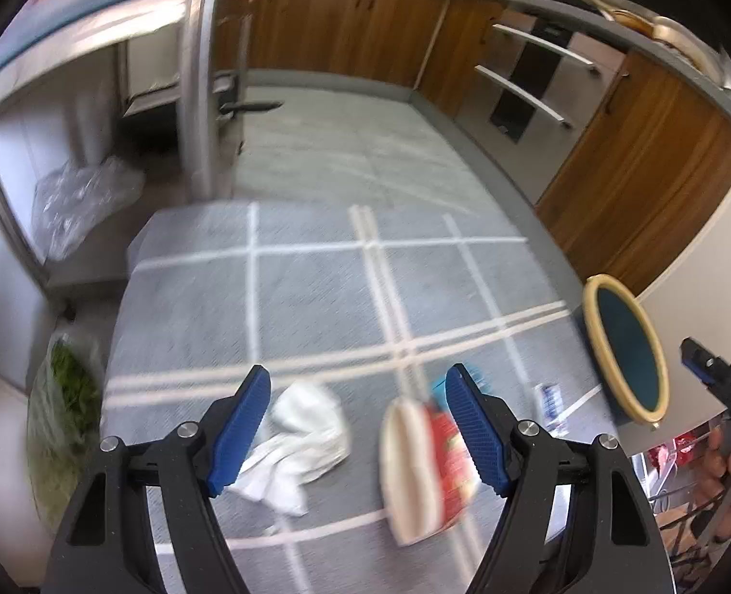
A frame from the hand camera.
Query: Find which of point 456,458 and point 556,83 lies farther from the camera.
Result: Point 556,83.
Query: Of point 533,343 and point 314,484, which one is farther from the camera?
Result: Point 533,343.
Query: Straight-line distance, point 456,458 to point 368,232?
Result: 9.6 in.
